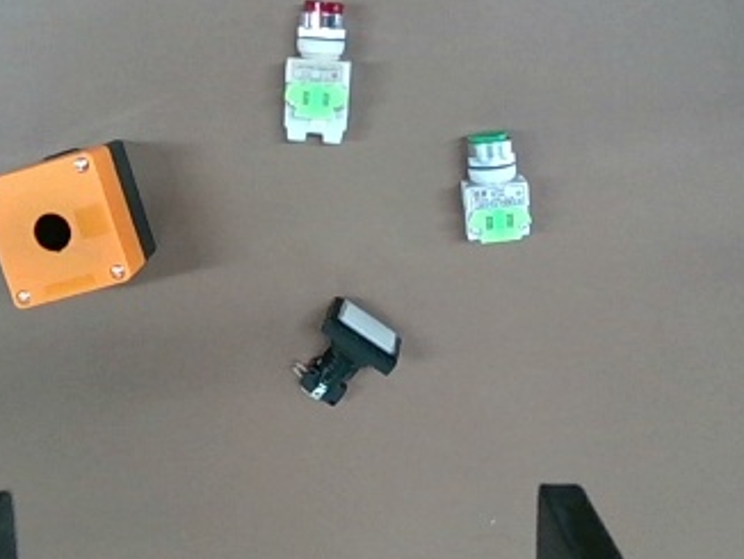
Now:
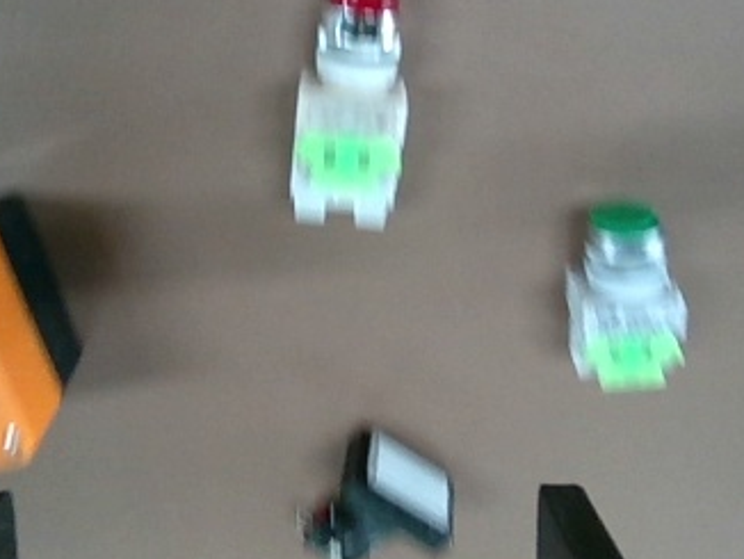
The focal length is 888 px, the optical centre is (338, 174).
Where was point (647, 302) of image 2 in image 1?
[505, 186]
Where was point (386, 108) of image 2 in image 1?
[338, 65]
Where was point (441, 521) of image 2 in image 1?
[389, 351]
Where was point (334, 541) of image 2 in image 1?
[320, 378]
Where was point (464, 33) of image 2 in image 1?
[384, 30]
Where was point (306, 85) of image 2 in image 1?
[291, 60]
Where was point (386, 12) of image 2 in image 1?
[337, 15]
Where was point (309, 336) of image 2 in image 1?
[300, 232]
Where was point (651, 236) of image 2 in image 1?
[506, 146]
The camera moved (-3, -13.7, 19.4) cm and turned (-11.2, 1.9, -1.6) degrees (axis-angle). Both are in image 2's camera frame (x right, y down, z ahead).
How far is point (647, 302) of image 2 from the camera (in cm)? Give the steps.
In image 1: (505, 186)
Lens distortion: small
Corrected for the turn = (505, 186) rotated by (11.2, -1.9, 1.6) degrees = (479, 15)
Disparity in y = 15 − 302 = -287 px
Pixels from centre = 15 − 174 = -159 px
Depth = (focal length × move down − pixels from centre × move ahead) ÷ disparity = (888 × (-13.7) − (-159) × 19.4) ÷ (-287) = (-12165.6 − (-3084.6)) ÷ (-287) = -9081 ÷ (-287) = 31.6 cm
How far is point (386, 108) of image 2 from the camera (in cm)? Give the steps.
In image 1: (338, 65)
Lens distortion: small
Corrected for the turn = (338, 65) rotated by (11.2, -1.9, 1.6) degrees = (313, -118)
Disparity in y = -118 − 108 = -226 px
Pixels from centre = -118 − 174 = -292 px
Depth = (focal length × move down − pixels from centre × move ahead) ÷ disparity = (888 × (-13.7) − (-292) × 19.4) ÷ (-226) = (-12165.6 − (-5664.8)) ÷ (-226) = -6500.8 ÷ (-226) = 28.8 cm
